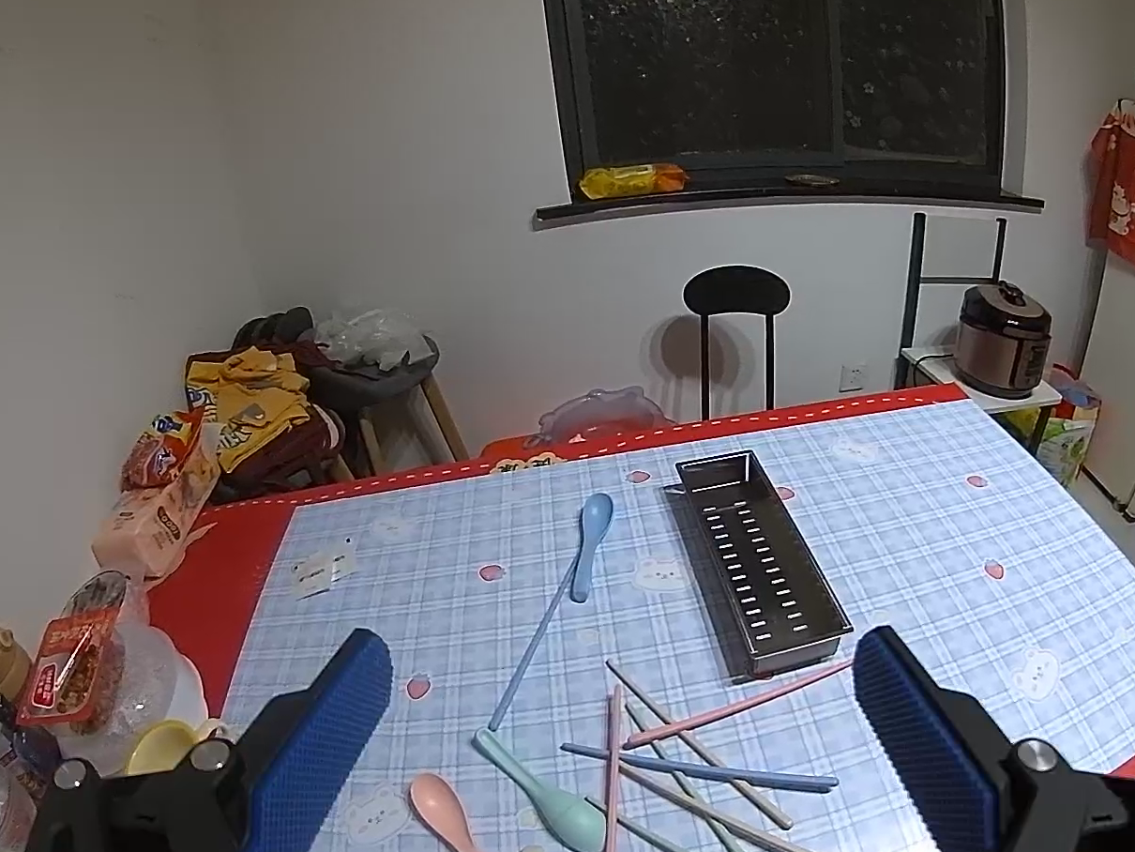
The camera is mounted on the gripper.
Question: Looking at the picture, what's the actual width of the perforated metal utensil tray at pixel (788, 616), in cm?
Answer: 9.8 cm.

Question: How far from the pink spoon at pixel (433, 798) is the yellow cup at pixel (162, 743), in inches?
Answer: 10.4 in.

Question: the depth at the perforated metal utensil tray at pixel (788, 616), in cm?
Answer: 53.6 cm.

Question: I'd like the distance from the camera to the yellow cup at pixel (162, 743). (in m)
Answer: 0.352 m.

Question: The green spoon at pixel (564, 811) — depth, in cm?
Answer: 38.6 cm.

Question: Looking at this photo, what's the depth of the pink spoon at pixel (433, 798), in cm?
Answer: 39.7 cm.

